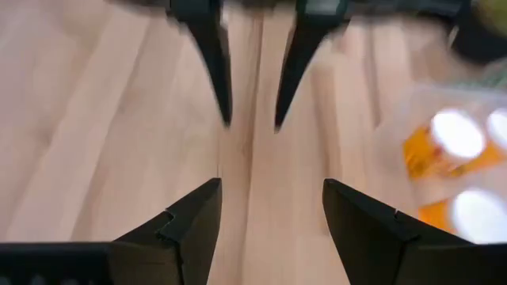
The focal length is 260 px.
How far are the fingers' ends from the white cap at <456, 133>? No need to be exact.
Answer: 0.19 metres.
